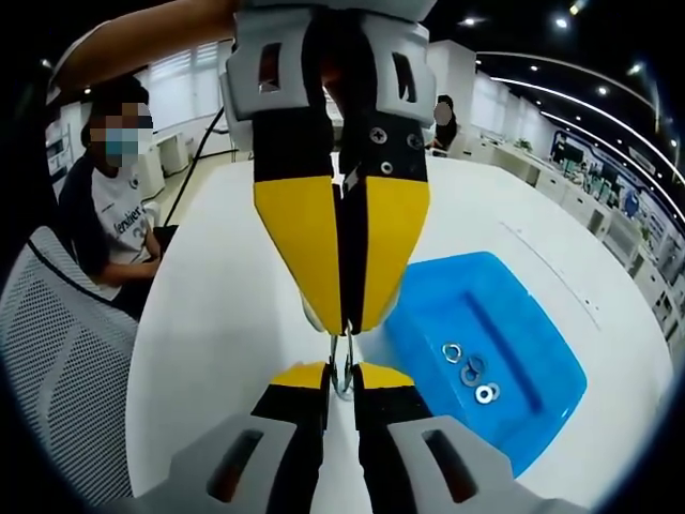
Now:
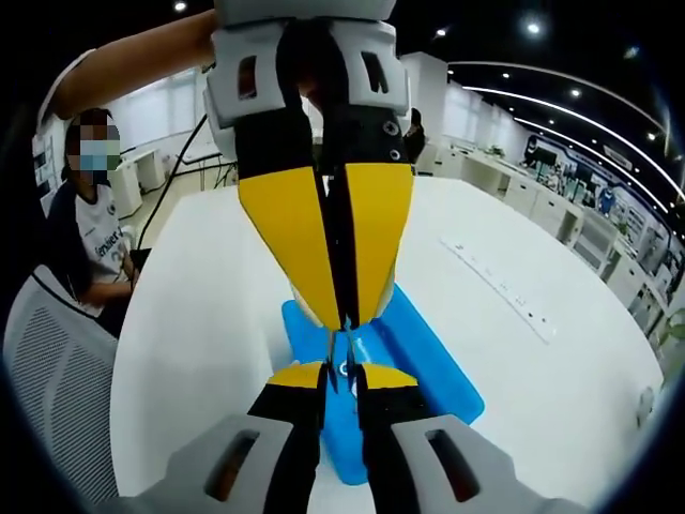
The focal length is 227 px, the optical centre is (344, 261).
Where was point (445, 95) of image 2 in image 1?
[473, 85]
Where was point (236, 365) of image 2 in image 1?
[311, 355]
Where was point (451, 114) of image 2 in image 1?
[478, 104]
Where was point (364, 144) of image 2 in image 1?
moved
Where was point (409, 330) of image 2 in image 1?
[511, 306]
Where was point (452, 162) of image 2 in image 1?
[482, 152]
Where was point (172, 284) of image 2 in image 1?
[212, 253]
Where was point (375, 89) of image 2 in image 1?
moved
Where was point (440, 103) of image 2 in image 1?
[468, 92]
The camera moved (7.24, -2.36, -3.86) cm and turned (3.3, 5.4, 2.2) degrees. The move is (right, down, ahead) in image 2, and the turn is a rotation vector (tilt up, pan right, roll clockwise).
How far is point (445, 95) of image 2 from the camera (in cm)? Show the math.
Match in image 1: (473, 85)
Lens distortion: too large to triangulate
Estimated depth ≈ 326.9 cm
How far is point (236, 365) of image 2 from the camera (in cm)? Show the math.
Match in image 1: (311, 355)
Lens distortion: too large to triangulate
Estimated depth ≈ 19.3 cm
